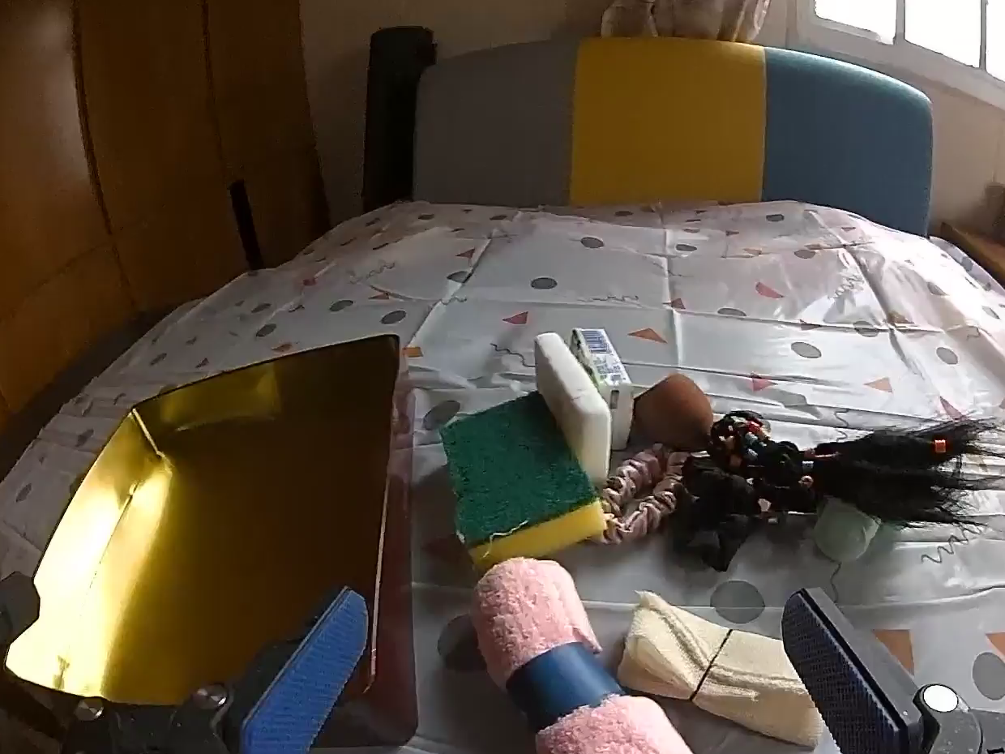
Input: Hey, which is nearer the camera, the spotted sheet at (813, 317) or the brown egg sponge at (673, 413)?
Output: Closer: the brown egg sponge
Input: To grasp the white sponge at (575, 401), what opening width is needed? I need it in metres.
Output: Maybe 0.029 m.
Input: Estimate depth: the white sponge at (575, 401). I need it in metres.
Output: Depth: 0.273 m.
